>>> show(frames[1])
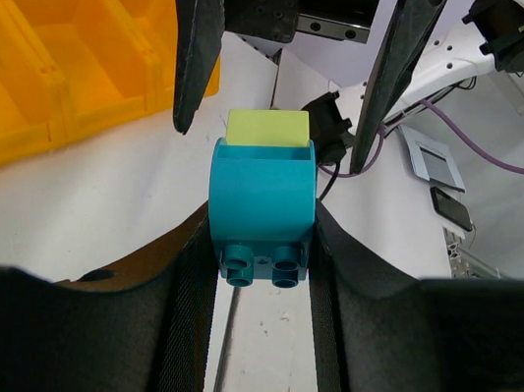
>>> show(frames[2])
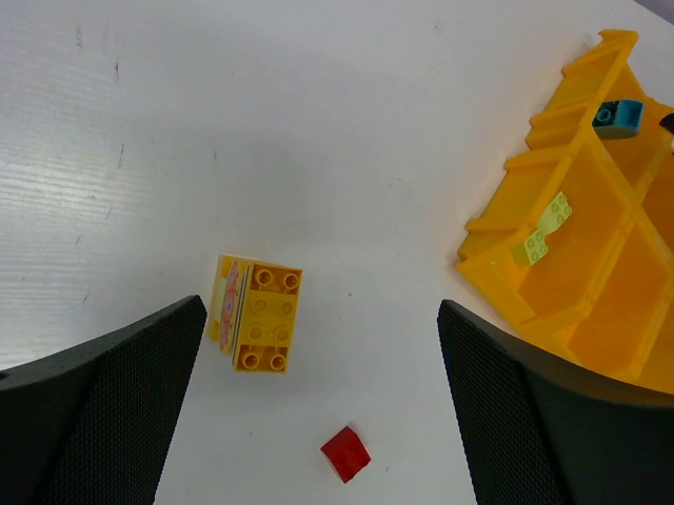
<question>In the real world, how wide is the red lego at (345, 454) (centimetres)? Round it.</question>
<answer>Approximately 3 cm.</answer>
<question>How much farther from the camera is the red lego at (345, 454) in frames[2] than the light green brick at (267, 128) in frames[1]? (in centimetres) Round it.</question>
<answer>21 cm.</answer>
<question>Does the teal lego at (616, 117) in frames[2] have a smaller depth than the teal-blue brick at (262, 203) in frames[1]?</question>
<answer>No.</answer>
